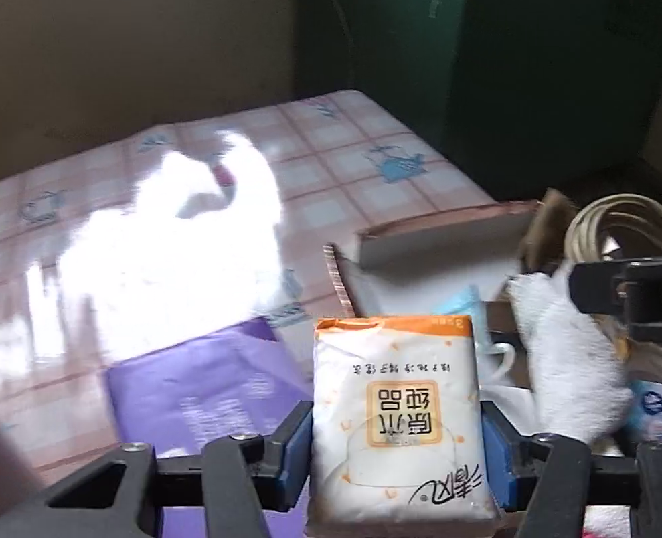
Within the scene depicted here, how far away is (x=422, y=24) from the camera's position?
2.416 feet

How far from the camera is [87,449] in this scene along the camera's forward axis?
0.267 meters

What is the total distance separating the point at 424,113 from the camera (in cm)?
81.2

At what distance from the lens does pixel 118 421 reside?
204 mm

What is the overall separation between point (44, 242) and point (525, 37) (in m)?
0.754

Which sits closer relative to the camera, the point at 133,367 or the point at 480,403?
the point at 480,403

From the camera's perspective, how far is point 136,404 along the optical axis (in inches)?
8.23

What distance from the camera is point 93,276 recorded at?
1.236 ft

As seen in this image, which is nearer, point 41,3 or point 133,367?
point 133,367

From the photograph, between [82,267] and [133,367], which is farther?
[82,267]

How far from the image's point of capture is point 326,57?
1.045m

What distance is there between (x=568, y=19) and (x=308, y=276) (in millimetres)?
721

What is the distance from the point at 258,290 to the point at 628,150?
3.894ft

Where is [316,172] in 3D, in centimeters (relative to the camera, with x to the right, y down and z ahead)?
(-1.6, -9.5, 48.4)

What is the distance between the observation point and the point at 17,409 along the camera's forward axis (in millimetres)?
284

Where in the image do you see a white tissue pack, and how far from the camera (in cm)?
(398, 418), 12.8 cm

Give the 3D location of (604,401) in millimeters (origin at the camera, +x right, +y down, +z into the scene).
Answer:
(134, 65, 214)

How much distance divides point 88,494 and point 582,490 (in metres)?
0.091
